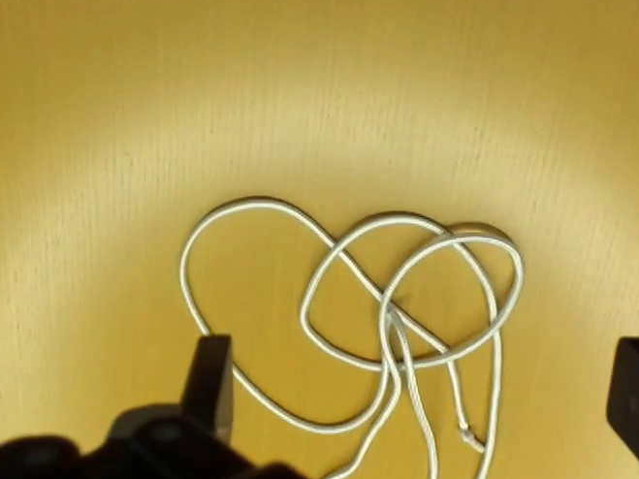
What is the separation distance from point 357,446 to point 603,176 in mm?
294

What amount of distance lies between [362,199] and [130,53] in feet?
0.62

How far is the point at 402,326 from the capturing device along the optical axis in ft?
1.76

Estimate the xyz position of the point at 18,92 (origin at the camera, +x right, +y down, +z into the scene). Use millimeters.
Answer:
(-212, -103, 496)

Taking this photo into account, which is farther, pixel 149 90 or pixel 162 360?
pixel 162 360

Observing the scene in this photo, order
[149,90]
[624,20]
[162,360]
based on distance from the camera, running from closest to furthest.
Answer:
[624,20] < [149,90] < [162,360]

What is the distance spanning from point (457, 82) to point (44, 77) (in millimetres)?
282

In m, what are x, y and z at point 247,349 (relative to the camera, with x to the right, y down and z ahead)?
(-0.058, 0.090, 0.573)

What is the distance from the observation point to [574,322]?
0.54m

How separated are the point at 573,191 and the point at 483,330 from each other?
0.409 feet

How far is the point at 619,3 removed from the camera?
0.45m

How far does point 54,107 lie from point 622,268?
0.42 metres

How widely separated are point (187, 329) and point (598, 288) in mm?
316

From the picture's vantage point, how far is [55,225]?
0.54m

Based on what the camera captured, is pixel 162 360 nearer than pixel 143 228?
No

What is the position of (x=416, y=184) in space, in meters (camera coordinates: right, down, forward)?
(0.068, -0.038, 0.508)

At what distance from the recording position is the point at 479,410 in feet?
1.91

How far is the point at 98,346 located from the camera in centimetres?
57.8

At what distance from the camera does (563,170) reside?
498 mm

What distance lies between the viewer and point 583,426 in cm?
58.3

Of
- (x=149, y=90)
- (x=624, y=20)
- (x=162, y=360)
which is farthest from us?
(x=162, y=360)

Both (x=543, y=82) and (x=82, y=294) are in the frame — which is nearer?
(x=543, y=82)

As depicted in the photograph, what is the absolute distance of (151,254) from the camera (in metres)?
0.54
